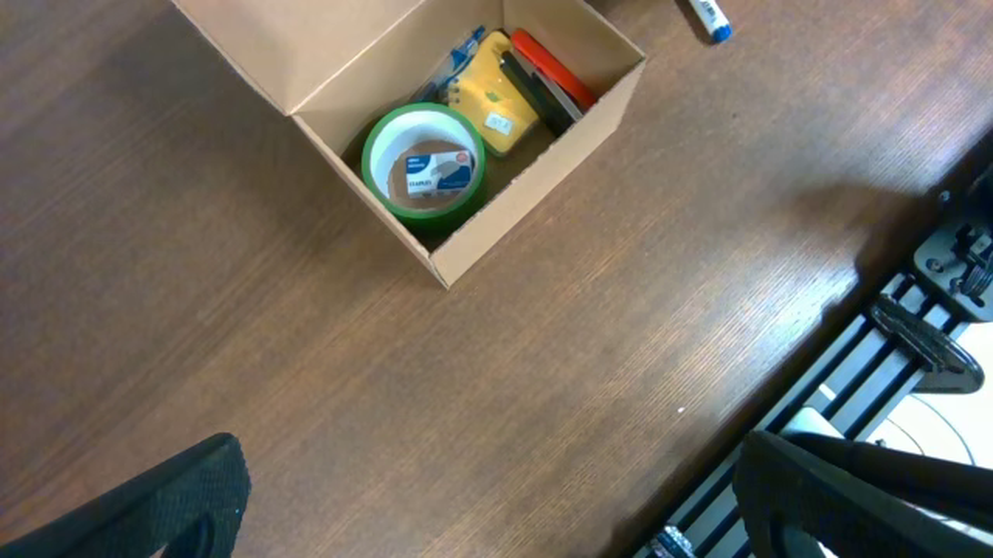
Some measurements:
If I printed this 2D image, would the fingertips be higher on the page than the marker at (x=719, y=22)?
no
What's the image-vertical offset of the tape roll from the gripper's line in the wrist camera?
up 1.1 cm
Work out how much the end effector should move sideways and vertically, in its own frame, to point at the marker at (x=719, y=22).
right 18.4 cm, up 8.2 cm
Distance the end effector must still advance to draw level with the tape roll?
approximately 32.6 cm
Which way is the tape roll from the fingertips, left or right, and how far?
left 5.7 cm
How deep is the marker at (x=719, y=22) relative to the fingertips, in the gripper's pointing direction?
approximately 39.7 cm
